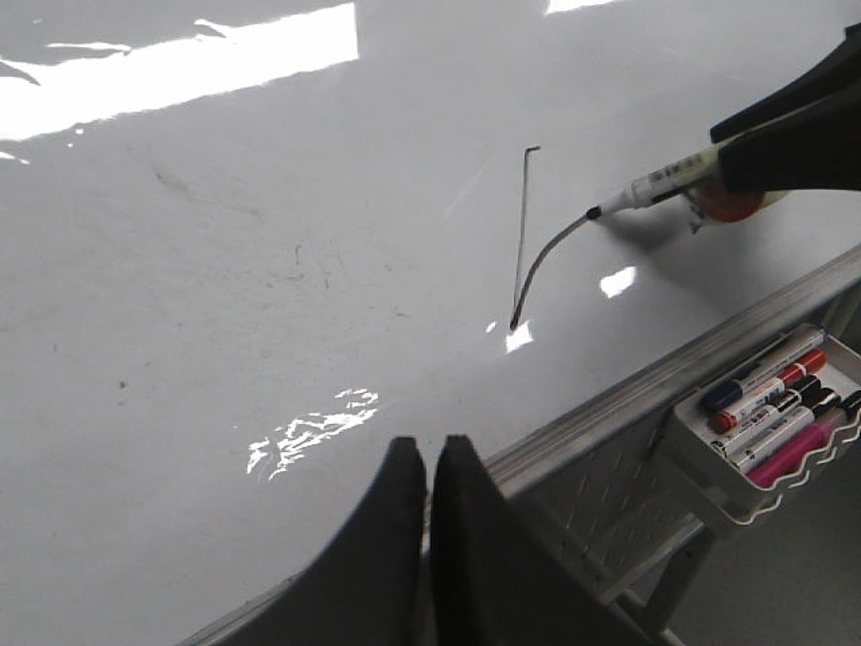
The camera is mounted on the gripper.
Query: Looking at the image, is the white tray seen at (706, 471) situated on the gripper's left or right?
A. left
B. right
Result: B.
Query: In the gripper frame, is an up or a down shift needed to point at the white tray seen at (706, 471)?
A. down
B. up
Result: A.
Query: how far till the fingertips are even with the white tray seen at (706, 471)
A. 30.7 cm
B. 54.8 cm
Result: A.
